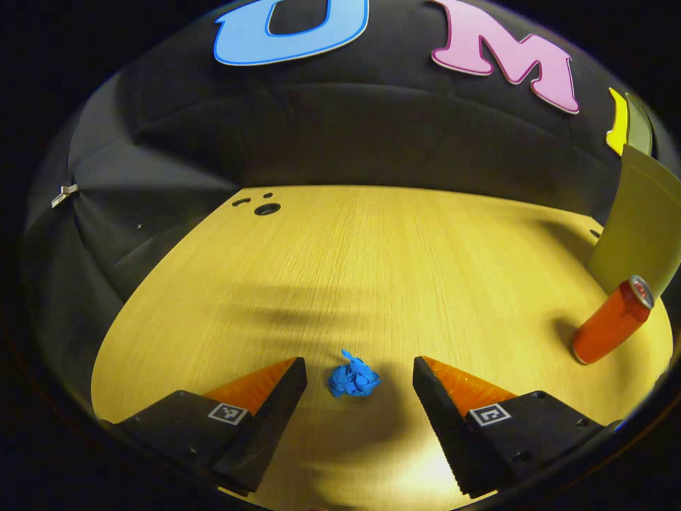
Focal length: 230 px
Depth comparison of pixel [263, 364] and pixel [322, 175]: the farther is pixel [322, 175].
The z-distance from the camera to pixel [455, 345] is 16.6 centimeters.
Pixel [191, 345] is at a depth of 16.8 centimeters.
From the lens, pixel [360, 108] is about 31.1 centimeters away.
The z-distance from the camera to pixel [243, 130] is 34.8 centimeters.
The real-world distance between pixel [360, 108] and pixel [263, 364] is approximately 42.3 centimeters.
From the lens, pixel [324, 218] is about 34.8 centimeters away.
